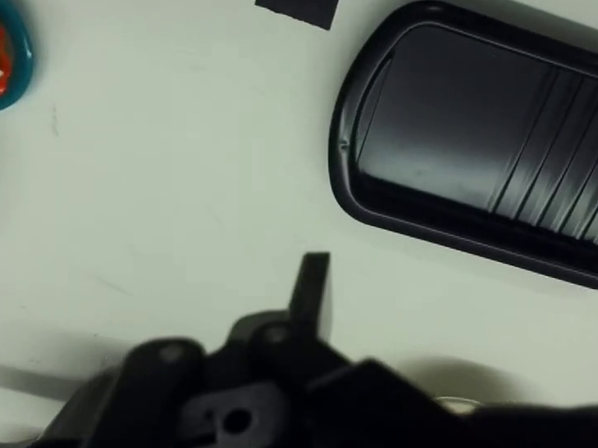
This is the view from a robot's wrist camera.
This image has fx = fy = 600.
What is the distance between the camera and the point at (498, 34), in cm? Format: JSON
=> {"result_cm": 36.0}
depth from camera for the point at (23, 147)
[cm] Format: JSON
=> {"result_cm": 45.9}
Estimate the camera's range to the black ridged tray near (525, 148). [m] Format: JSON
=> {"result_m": 0.399}
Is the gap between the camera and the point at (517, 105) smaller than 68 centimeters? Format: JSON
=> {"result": true}
